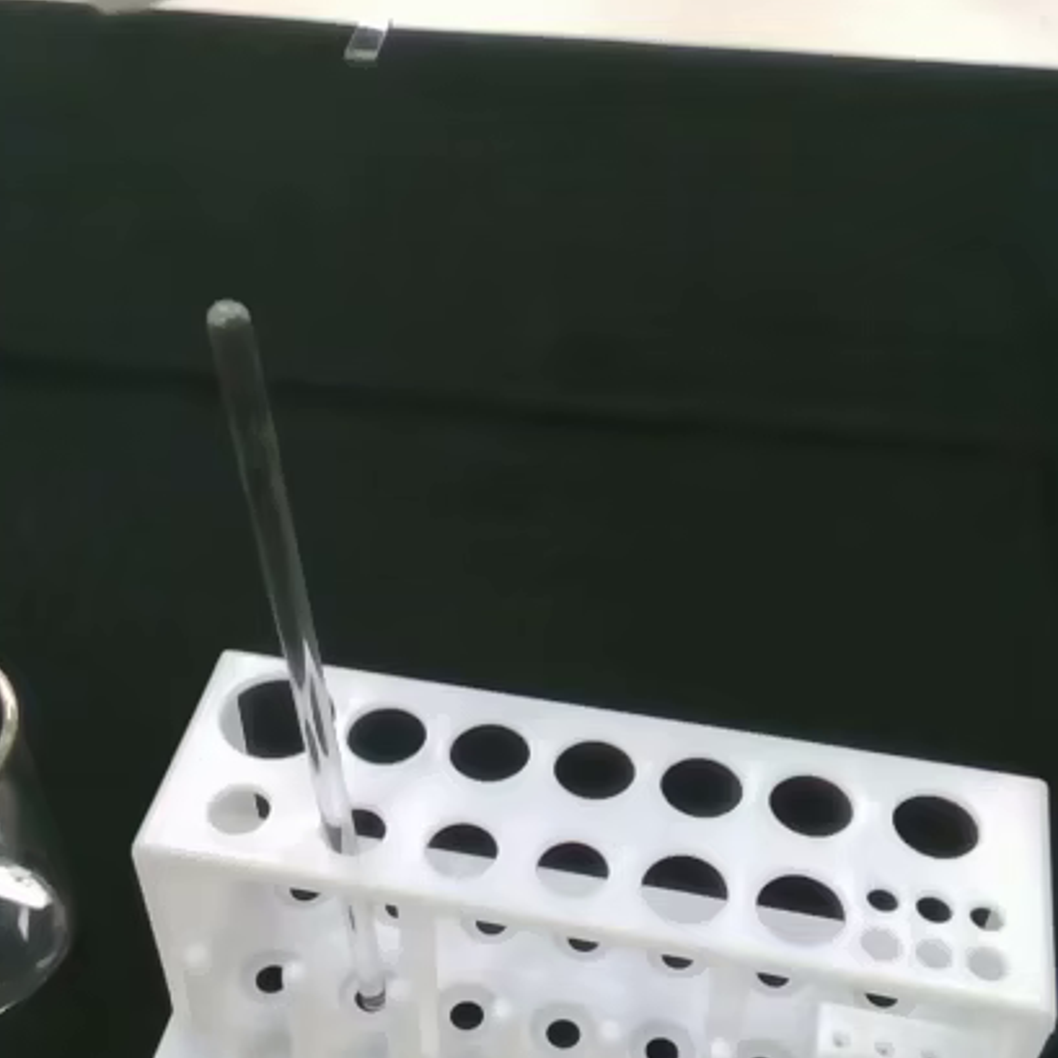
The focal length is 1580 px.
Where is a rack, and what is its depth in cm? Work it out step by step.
Position in the image: (712, 1007)
Opposite edges: (142, 889), (1052, 1034)
Size in the image = sqrt((1052 - 142)**2 + (1034 - 889)**2) = 921 px
True size ~ 22.7 cm
Distance from the camera = focal length * true size / size in the image = 1580 * 22.7 / 921 = 38.9 cm
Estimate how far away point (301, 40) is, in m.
0.900
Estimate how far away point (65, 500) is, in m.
0.624
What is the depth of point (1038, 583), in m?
0.592
